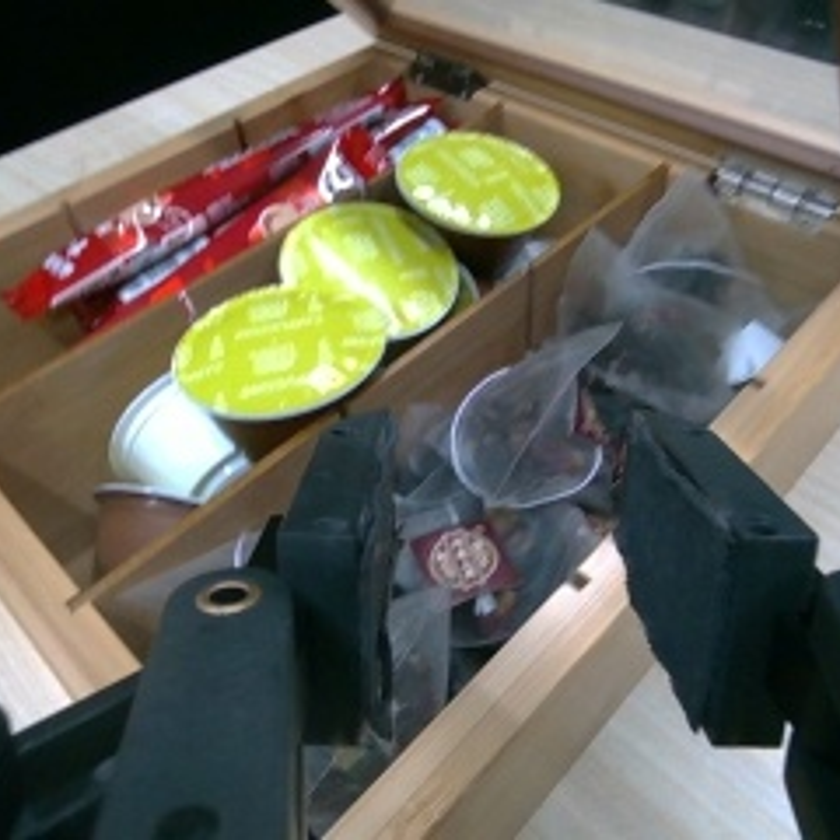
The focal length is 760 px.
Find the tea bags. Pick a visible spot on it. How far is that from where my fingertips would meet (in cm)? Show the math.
Where the fingertips would meet: at (503, 463), depth ≈ 11.2 cm
Tea bags: at (526, 435), depth ≈ 17.5 cm
Forward = object depth - fingertip depth = 17.5 - 11.2 = 6.3 cm
Right of the fingertips ≈ 1.0 cm
Down from the fingertips ≈ -0.3 cm
Distance = sqrt(forward^2 + right^2 + down^2) = sqrt(6.3^2 + 1.0^2 + (-0.3)^2) = 6.4 cm
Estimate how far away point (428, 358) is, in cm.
19.5
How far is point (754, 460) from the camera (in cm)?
16.4
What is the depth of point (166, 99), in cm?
45.9
